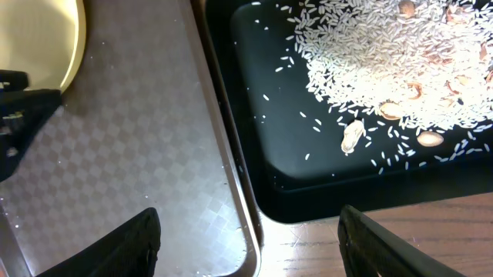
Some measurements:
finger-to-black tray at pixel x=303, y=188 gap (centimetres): 14.1
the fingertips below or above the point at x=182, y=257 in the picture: above
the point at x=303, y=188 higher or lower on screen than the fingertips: higher
